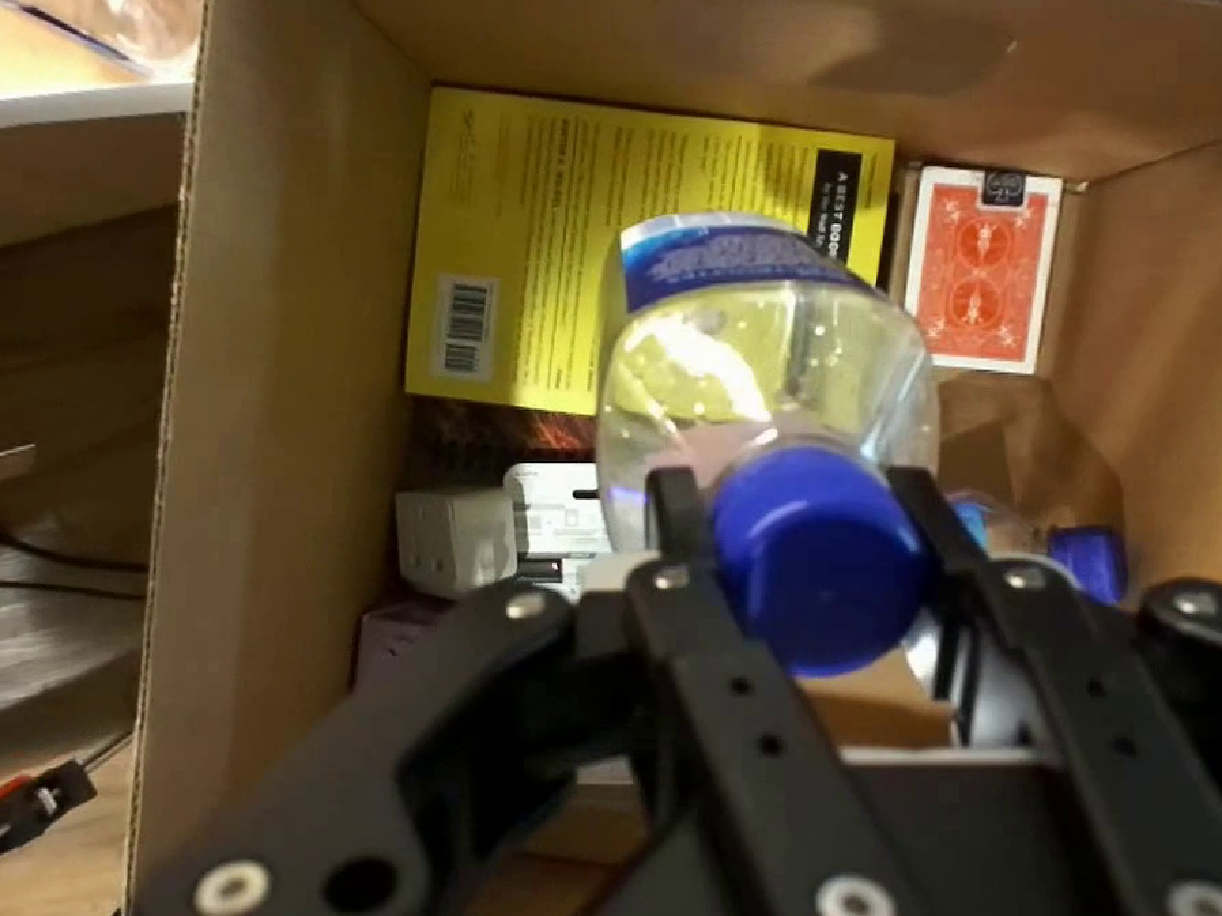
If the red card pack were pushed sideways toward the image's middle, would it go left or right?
Left
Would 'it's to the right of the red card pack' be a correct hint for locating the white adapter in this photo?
No
